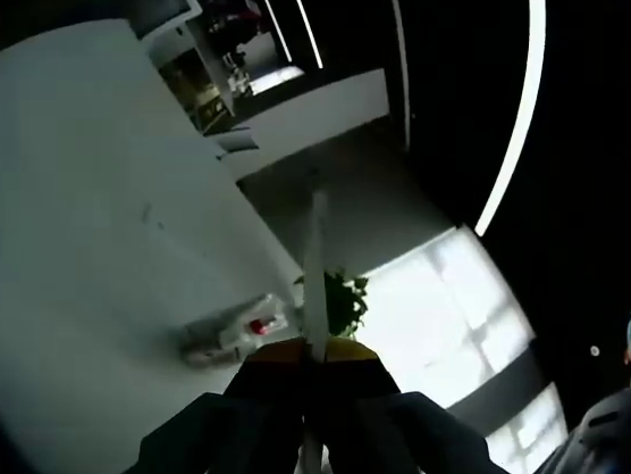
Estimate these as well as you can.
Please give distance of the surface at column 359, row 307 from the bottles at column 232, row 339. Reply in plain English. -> Straight-line distance, the surface at column 359, row 307 to the bottles at column 232, row 339: 91 centimeters.
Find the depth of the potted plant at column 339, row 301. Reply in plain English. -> The camera sees the potted plant at column 339, row 301 at a depth of 108 centimeters.
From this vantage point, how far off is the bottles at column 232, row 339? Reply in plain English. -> In camera coordinates, the bottles at column 232, row 339 has a depth of 30 centimeters.
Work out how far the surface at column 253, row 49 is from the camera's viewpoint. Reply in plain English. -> The depth of the surface at column 253, row 49 is 415 centimeters.
